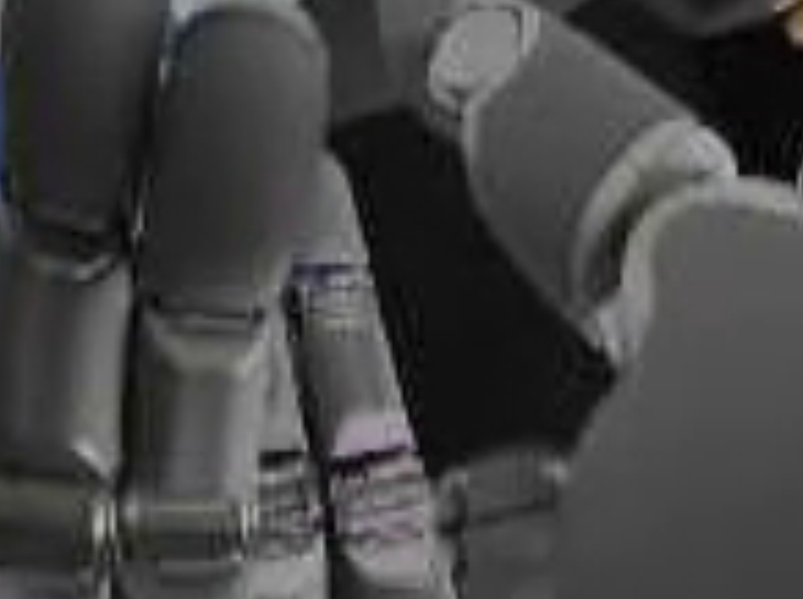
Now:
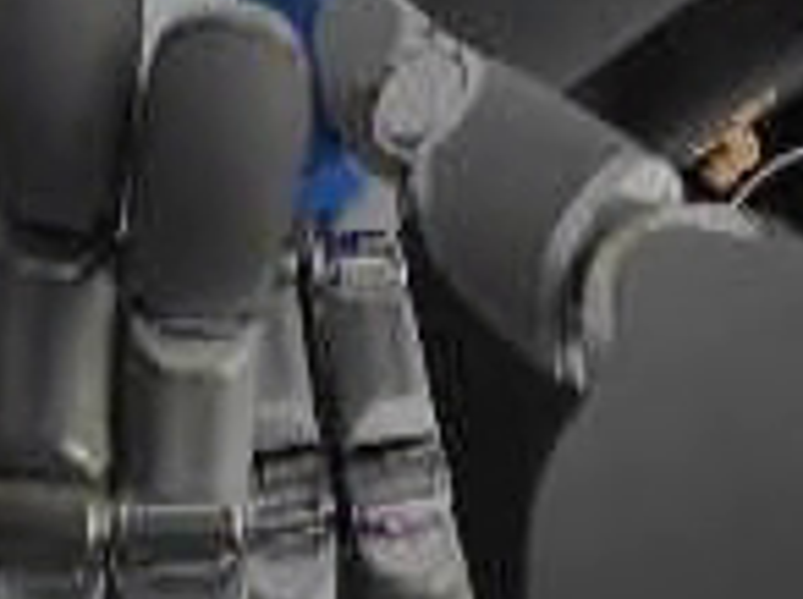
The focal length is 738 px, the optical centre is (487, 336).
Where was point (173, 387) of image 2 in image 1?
moved
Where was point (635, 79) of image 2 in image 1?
out of view
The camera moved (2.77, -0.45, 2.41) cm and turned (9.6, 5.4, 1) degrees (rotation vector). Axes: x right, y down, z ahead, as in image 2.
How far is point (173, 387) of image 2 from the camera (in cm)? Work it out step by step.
Match in image 1: it moved, so can't triangulate
Estimated depth ≈ 8.0 cm
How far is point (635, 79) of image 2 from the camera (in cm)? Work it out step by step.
Match in image 1: out of view, so can't triangulate
Estimated depth ≈ 133.2 cm
